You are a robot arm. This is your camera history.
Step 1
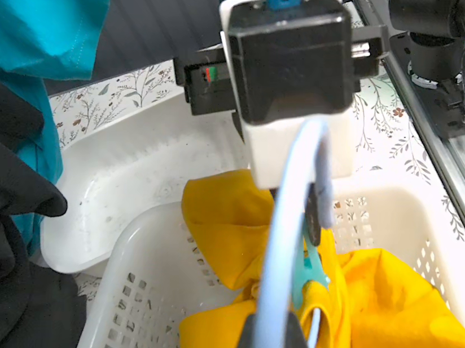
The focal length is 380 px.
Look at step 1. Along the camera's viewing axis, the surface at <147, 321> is 34 centimeters out.
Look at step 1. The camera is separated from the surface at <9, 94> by 35 centimeters.
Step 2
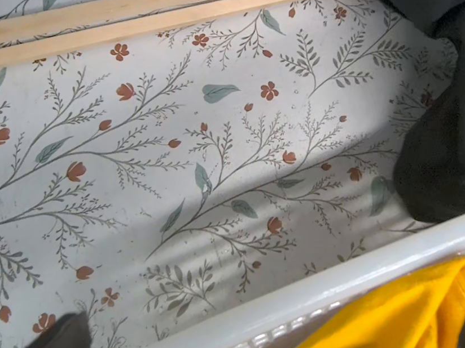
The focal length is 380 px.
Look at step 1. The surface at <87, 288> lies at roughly 47 centimeters from the camera.
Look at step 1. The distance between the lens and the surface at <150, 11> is 74 centimeters.
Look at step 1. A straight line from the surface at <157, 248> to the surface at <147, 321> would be 5 centimeters long.
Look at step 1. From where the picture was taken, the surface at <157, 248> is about 36 centimeters away.
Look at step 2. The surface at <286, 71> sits 33 centimeters from the camera.
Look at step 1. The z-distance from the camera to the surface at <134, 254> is 34 centimeters.
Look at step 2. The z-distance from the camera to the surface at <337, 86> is 33 centimeters.
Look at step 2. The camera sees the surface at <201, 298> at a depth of 29 centimeters.
